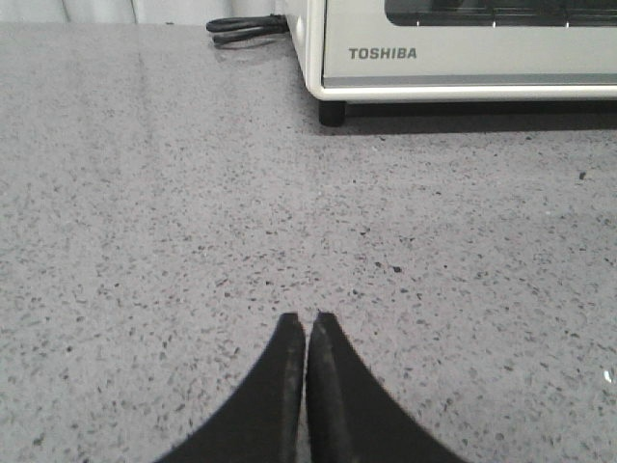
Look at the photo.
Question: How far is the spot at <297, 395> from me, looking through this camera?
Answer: Approx. 7.8 cm.

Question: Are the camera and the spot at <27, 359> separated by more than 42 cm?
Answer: No.

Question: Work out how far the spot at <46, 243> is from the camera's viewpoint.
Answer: Approx. 22.3 cm.

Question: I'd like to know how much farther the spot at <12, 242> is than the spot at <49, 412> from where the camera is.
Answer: Approx. 7.1 cm.

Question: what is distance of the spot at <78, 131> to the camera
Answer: Approx. 32.2 cm.

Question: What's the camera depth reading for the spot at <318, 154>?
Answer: Approx. 29.5 cm.

